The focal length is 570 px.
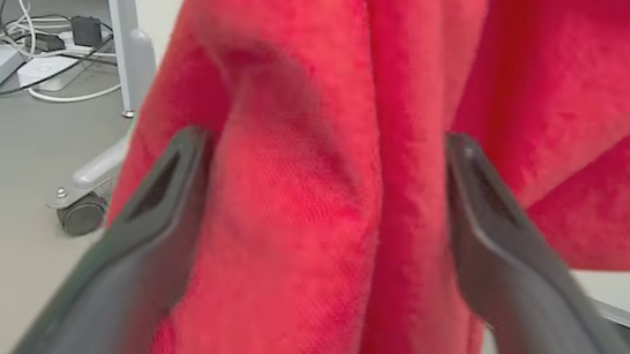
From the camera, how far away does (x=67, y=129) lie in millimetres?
1009

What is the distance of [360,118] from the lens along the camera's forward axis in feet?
0.26

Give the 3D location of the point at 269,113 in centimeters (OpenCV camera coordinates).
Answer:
(-0.7, -0.9, 8.2)

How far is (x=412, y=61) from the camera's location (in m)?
0.08

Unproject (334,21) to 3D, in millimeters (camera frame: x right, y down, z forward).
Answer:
(3, -21, 75)

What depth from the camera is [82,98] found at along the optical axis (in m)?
1.10

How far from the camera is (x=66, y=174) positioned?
905 mm

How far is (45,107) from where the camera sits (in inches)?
41.91

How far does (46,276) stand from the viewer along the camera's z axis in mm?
741

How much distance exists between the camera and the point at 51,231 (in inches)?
31.80

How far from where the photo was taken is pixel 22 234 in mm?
798
